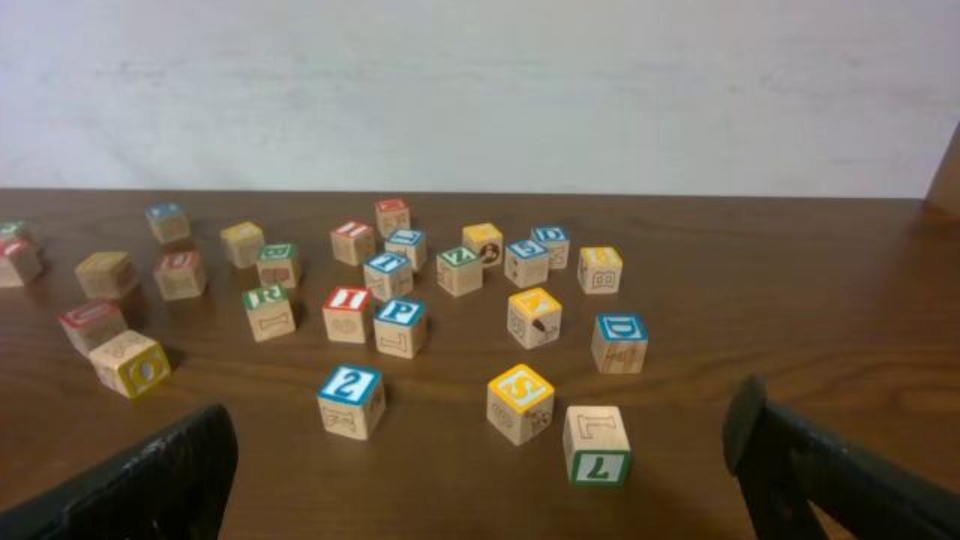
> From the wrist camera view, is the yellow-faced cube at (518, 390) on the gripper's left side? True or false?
False.
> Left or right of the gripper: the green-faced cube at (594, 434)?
Right.
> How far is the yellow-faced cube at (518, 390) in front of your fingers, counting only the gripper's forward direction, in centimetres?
Around 15.5 centimetres.
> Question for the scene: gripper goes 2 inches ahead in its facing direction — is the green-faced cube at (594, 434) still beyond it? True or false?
True.
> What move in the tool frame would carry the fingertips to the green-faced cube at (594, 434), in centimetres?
Right: 6.3 centimetres, down: 11.7 centimetres, forward: 12.7 centimetres.
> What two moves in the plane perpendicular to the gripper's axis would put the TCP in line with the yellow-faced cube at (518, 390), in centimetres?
Right: 2.4 centimetres, down: 11.0 centimetres.
